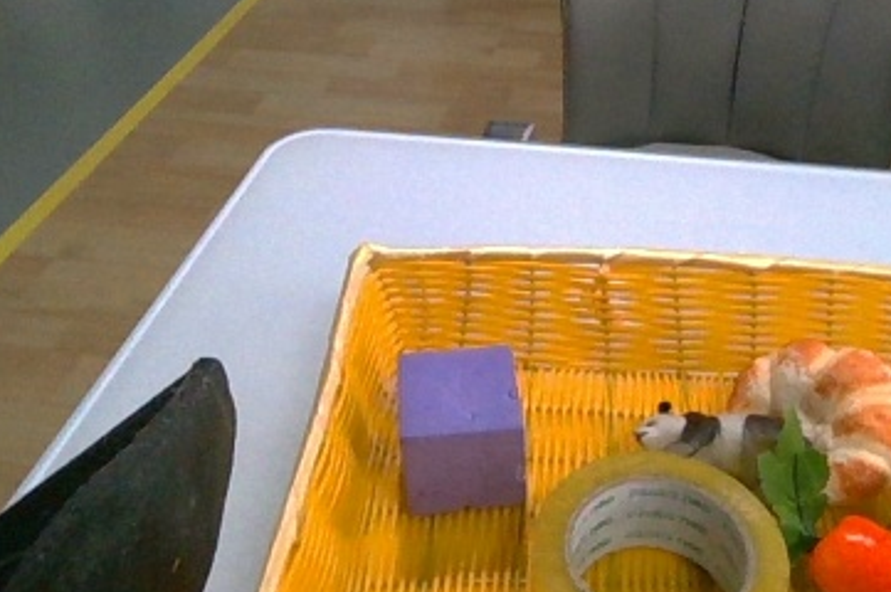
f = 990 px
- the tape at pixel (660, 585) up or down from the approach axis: down
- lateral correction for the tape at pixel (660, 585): right
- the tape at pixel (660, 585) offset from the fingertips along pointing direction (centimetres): 23.2
